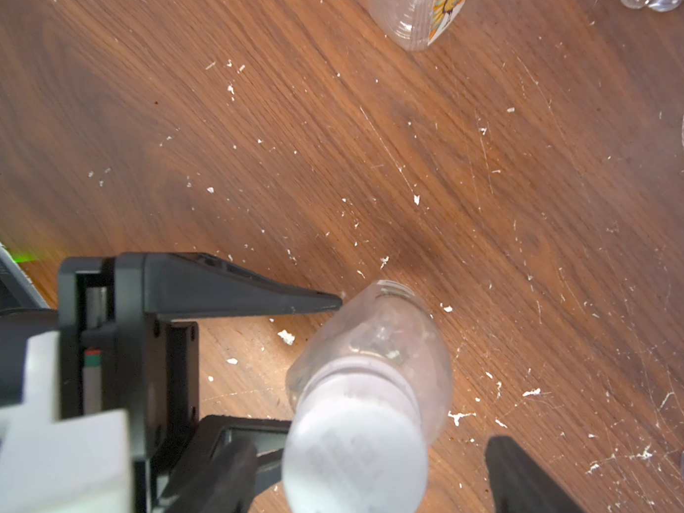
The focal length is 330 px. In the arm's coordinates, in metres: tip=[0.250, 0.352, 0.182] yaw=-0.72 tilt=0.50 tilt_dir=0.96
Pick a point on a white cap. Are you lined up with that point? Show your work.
White cap: pixel (358, 509)
Where the gripper would land: (359, 455)
Error right in the image ~ 0.000 m
Error up in the image ~ -0.008 m
Image right, in the arm's axes = (cos(yaw), sin(yaw)) = (cos(-0.72), sin(-0.72)) = (0.752, -0.659)
Image up, in the arm's axes = (-sin(yaw), cos(yaw)) = (0.659, 0.752)
Move = error right * image right + error up * image up = 0.000 * (0.752, -0.659) + (-0.008) * (0.659, 0.752) = (-0.005, -0.006) m
Target = tip + move = (0.250, 0.352) + (-0.005, -0.006) = (0.245, 0.346) m
Length of the move = sqrt((-0.005)**2 + (-0.006)**2) = 0.008 m
Lined up (within 0.02 m)? 0.008 < 0.02, so yes
